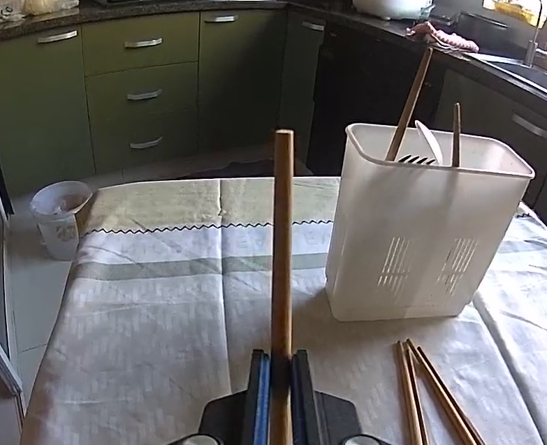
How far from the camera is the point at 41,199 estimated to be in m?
1.377

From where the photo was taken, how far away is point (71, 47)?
135.6cm

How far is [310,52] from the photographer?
1.628 metres

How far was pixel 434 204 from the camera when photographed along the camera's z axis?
0.283 metres

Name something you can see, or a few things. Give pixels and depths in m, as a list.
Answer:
- patterned tablecloth (156, 304): 0.355 m
- white utensil holder (421, 228): 0.296 m
- pale chopstick (283, 235): 0.134 m

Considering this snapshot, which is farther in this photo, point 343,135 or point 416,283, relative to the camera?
point 343,135

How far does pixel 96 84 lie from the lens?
4.876 feet

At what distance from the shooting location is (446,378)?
0.309 m

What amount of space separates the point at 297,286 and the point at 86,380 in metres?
0.202

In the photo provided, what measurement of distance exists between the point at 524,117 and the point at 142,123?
1388mm

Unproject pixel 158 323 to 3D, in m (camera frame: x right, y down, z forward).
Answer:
(-0.095, 0.081, 0.338)

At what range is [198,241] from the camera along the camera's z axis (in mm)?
428

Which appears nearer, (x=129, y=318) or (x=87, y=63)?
(x=129, y=318)

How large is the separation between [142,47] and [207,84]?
33.4cm

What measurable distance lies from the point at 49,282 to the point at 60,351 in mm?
1158

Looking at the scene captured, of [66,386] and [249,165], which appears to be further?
[249,165]

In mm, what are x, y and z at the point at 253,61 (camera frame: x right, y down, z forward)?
(-84, -691, 1759)

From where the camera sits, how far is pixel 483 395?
0.298m
